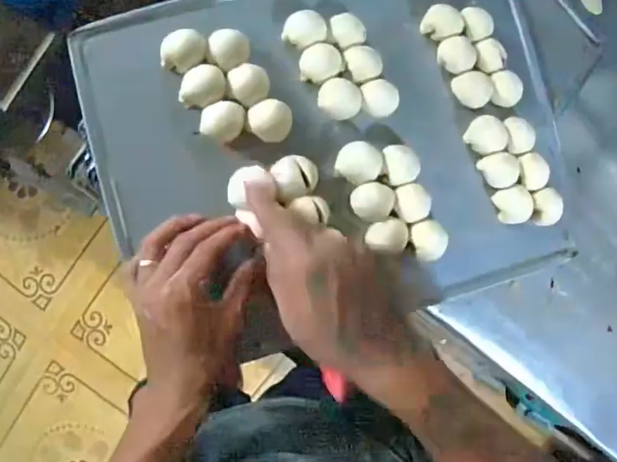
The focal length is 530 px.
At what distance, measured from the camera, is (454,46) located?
1.575 feet

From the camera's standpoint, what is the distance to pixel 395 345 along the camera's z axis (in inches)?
14.66

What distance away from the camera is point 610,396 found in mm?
660

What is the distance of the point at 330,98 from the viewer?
458 millimetres

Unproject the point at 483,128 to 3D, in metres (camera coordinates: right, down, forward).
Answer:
(0.166, -0.102, 0.486)

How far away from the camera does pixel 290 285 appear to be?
38.5 cm

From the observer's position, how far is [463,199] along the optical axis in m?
0.50

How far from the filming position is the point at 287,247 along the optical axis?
0.39 meters

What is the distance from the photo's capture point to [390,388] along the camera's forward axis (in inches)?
14.56

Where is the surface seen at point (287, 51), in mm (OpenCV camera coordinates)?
(-19, -172, 485)

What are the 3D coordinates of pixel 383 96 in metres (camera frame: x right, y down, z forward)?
(0.066, -0.123, 0.468)

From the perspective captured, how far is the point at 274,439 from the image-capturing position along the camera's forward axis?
44.6cm
